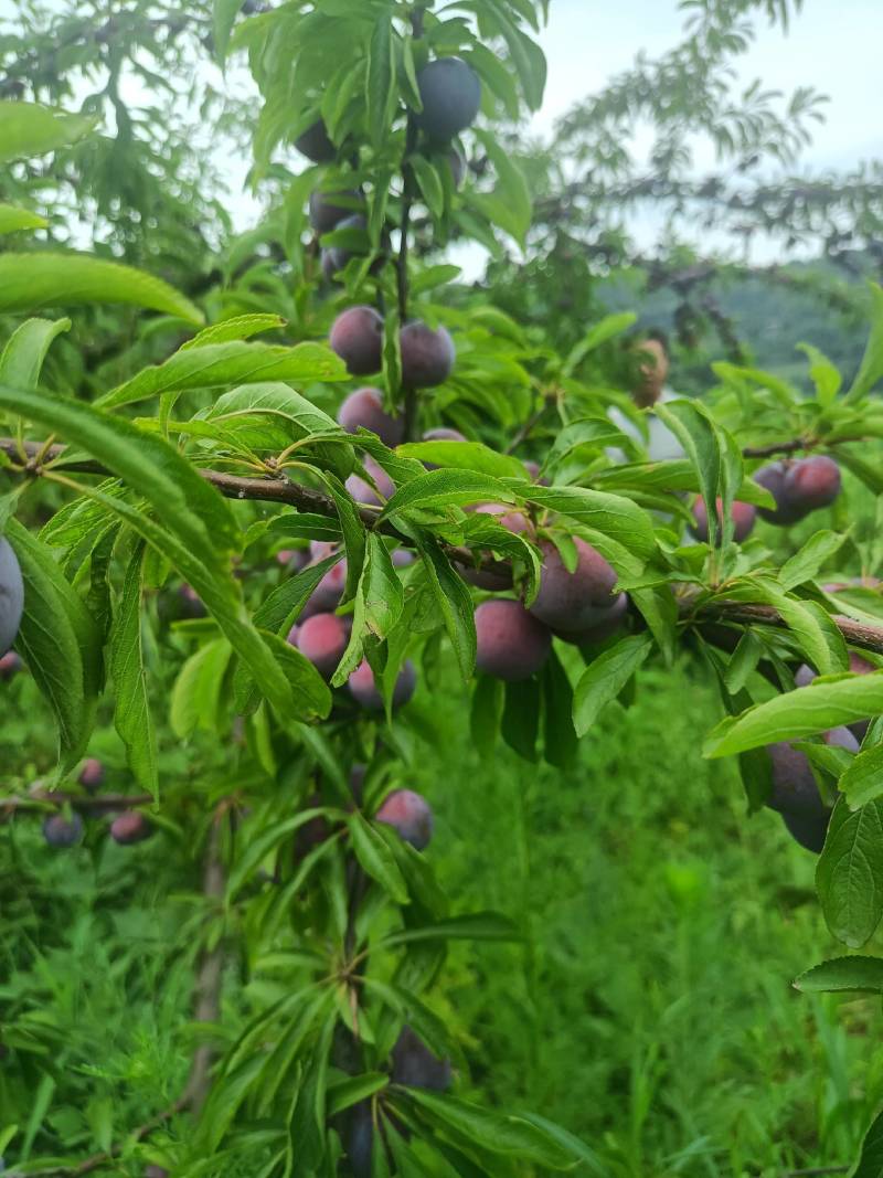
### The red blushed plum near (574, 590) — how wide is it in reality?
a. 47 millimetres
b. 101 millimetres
a

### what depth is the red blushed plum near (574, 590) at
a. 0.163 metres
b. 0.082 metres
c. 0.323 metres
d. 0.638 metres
d

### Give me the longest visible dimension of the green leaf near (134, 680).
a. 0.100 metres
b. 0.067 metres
a

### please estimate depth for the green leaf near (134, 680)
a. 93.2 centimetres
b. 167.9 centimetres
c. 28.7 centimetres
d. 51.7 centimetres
d

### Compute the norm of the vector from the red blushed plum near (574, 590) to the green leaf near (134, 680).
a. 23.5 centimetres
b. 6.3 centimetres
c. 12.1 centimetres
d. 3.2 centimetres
a

